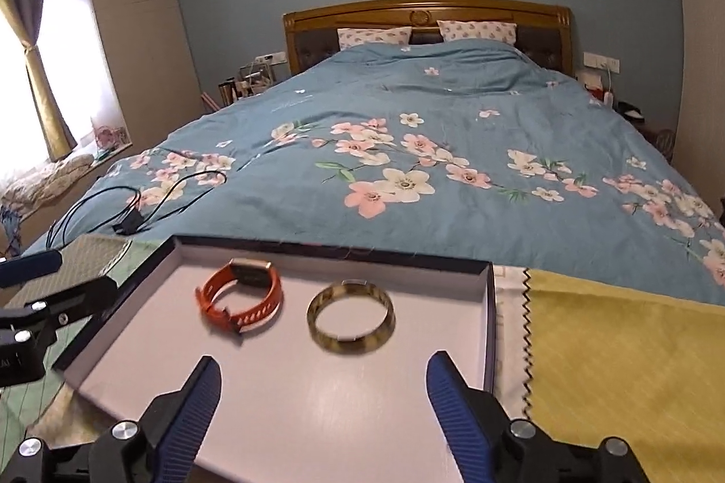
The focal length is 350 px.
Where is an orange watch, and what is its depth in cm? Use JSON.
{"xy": [257, 274], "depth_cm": 28.4}
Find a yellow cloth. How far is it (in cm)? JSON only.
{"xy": [612, 334], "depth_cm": 18.8}
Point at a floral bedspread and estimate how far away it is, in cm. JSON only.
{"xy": [462, 149], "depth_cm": 69.0}
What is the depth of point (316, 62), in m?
2.004
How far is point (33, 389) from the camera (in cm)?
23.4
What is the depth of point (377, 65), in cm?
150.2
